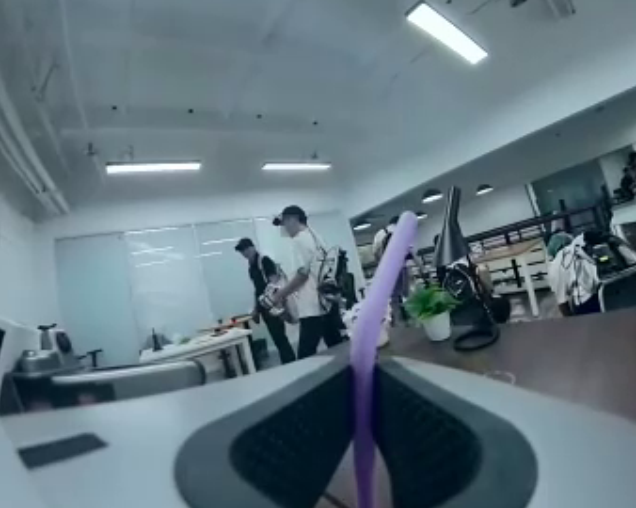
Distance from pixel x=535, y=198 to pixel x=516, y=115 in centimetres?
248 cm
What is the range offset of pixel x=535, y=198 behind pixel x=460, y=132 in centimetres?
88 cm
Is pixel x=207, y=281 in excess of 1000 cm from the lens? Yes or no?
No
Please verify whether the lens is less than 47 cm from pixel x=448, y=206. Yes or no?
No
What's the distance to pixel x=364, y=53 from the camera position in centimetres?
312 cm
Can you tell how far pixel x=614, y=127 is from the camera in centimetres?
283 cm
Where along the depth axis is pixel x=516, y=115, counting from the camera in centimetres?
289 cm
